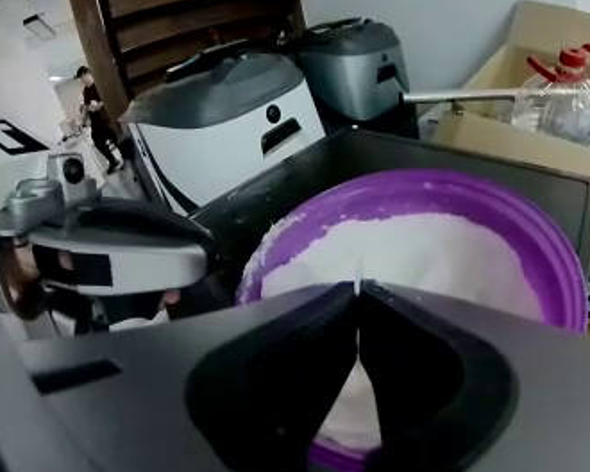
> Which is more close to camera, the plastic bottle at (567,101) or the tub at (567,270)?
The tub
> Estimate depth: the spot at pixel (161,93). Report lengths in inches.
26.0 in
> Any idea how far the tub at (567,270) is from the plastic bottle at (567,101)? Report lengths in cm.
61.7 cm
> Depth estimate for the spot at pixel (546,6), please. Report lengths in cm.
49.9 cm
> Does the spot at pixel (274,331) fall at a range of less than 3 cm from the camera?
No
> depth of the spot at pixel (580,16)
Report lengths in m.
0.422 m
